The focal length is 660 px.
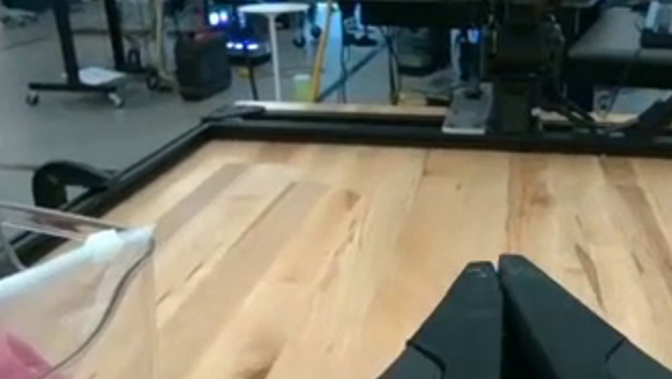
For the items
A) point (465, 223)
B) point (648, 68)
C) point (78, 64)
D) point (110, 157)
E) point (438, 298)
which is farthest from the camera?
point (78, 64)

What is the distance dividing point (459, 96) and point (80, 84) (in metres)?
4.04

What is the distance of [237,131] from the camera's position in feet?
2.74

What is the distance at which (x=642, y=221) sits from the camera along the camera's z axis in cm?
55.7

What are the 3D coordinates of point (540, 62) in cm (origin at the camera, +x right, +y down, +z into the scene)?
(22.4, -13.9, 69.6)

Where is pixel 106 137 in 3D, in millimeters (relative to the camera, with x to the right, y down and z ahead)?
(-1180, -275, 3683)

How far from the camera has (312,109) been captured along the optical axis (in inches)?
35.38

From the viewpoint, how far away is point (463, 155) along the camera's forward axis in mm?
743

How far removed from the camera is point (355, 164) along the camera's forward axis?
732 millimetres

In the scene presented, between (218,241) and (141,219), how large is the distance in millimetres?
94

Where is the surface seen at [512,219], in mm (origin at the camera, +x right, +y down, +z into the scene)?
(159, 27, 579)

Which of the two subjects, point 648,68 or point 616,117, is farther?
point 648,68

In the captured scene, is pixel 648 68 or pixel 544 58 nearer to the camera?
pixel 544 58

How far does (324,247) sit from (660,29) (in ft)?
2.57

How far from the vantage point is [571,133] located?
2.409ft

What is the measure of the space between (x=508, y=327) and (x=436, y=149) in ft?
2.27

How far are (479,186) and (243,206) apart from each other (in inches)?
9.09

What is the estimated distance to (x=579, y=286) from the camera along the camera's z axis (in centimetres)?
46.7

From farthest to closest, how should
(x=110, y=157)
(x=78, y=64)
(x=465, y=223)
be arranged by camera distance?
1. (x=78, y=64)
2. (x=110, y=157)
3. (x=465, y=223)

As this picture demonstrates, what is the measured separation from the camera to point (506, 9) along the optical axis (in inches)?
26.47

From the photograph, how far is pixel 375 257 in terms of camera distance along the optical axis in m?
0.53

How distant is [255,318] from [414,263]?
13.0 centimetres

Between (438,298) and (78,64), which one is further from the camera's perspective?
(78,64)
